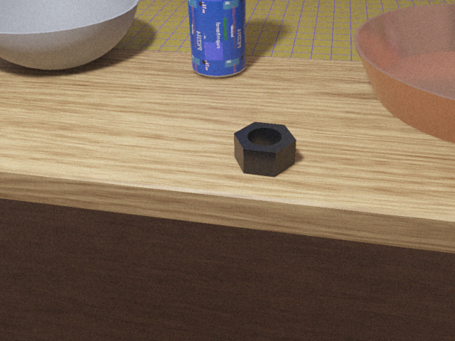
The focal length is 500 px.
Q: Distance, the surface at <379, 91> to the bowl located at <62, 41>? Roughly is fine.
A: 280 millimetres
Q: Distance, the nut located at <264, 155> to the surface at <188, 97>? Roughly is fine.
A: 138 millimetres
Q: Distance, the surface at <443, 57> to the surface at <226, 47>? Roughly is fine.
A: 220 millimetres
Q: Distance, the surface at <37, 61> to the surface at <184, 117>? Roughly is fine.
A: 162 millimetres
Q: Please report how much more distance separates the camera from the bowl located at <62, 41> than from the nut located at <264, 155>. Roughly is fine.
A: 112 millimetres
